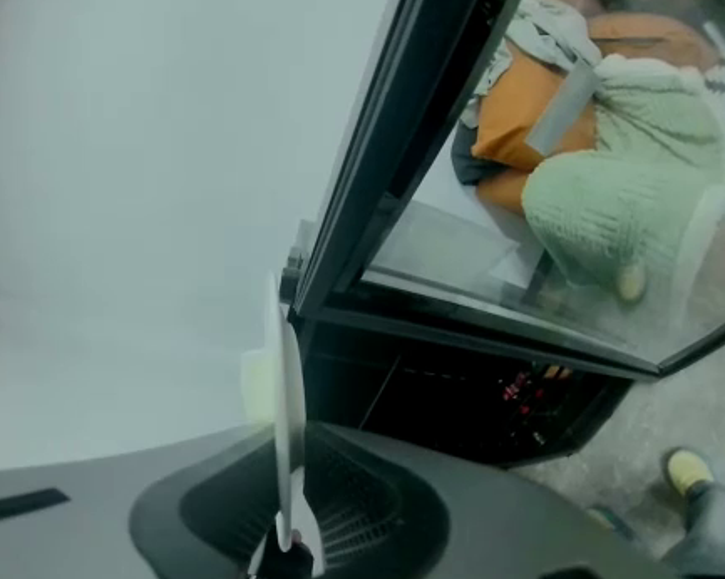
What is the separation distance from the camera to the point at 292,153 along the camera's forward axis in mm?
609

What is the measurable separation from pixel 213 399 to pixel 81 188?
89.8 cm

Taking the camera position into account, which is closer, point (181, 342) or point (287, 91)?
point (287, 91)

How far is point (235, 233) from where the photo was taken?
0.653 meters

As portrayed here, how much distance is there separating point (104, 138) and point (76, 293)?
1.946 ft

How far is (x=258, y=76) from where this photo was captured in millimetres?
512

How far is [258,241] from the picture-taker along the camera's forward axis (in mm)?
676

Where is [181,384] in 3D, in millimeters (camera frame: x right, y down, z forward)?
(-691, 372, 781)

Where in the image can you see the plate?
[283,379]

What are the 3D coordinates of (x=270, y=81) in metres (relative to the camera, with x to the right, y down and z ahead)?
(-0.209, -0.547, 0.524)

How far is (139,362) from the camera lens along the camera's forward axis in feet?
2.376

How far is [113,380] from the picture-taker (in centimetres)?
64.6

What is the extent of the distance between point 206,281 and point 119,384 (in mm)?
590

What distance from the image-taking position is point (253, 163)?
596 millimetres

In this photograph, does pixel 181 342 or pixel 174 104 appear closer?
pixel 174 104

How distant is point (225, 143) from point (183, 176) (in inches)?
6.04

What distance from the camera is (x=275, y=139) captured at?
58.6cm
